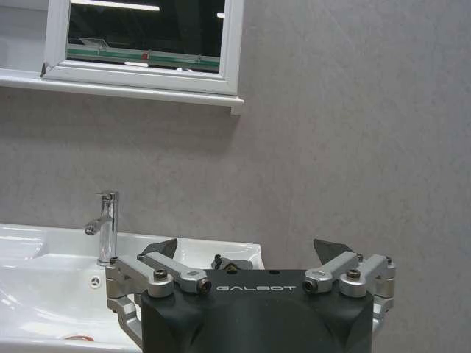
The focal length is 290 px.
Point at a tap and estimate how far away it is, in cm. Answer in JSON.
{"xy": [105, 224], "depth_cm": 70.2}
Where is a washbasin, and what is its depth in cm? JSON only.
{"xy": [54, 312], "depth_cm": 63.8}
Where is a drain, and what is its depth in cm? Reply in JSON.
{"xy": [96, 282], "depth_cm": 66.8}
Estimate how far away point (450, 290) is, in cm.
81.5
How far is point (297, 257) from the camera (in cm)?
80.9
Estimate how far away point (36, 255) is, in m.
0.726
